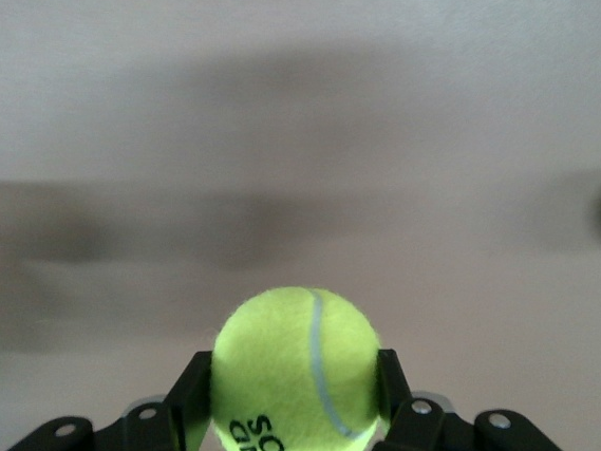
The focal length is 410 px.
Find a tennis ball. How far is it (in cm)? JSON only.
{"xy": [295, 398], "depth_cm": 12.3}
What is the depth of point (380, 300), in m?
0.363
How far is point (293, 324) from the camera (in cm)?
13.2
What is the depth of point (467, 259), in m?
0.336
